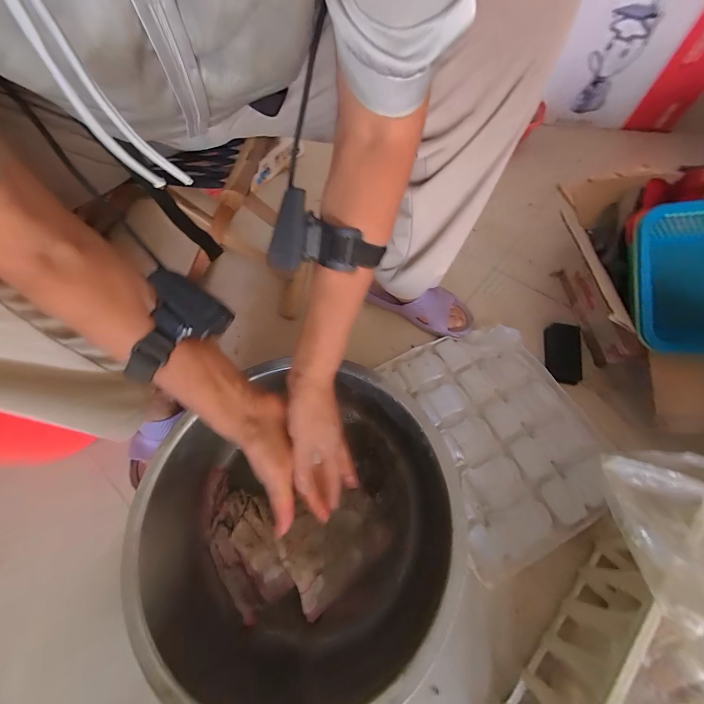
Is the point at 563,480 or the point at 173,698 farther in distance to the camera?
the point at 563,480

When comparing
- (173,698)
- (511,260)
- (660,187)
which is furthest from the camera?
(511,260)

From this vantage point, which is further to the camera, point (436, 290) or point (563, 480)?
point (436, 290)

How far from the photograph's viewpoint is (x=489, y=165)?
289mm

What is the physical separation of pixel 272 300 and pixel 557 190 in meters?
0.801

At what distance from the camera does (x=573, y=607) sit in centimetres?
38.2

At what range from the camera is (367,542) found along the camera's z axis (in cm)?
43.3

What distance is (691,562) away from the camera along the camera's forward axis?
10.91 inches

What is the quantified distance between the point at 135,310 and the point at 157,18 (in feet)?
0.645

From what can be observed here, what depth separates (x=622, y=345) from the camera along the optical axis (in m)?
0.500

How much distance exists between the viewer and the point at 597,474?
1.491 feet

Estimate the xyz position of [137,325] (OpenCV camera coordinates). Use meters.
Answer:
(-0.189, -0.024, 0.261)

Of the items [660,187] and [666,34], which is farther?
[666,34]

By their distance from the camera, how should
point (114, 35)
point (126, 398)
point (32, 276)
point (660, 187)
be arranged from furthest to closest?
point (660, 187), point (126, 398), point (32, 276), point (114, 35)

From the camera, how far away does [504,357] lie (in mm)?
568

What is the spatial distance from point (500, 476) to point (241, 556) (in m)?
0.403

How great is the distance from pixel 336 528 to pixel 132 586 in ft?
0.802

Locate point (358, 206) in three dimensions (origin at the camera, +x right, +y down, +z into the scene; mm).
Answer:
(6, -121, 246)

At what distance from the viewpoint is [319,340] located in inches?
11.01

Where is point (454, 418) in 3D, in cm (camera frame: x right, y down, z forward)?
(17.5, 11.3, 50.6)

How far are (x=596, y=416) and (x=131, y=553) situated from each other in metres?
0.704

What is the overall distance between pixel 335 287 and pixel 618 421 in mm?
549

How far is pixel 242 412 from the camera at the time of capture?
0.946 feet
